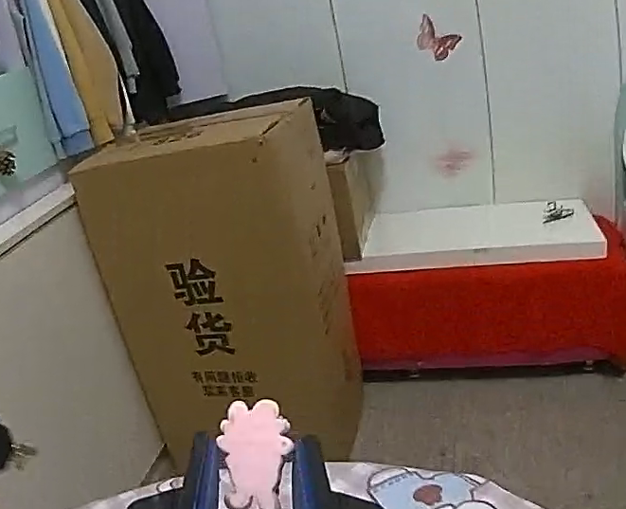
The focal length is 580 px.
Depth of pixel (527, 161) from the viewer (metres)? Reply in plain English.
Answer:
1.6 m.
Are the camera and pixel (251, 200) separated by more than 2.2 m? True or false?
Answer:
false
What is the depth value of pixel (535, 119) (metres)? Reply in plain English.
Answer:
1.5 m, roughly.
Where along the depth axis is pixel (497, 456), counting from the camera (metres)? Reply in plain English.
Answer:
Pixel (497, 456) sits about 1.3 m away.
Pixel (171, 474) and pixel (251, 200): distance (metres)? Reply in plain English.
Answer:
Best guess: 0.8 m.
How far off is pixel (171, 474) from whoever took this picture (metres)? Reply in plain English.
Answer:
1.4 m from the camera.
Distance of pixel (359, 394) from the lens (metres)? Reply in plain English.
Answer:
Somewhere near 1.5 m.
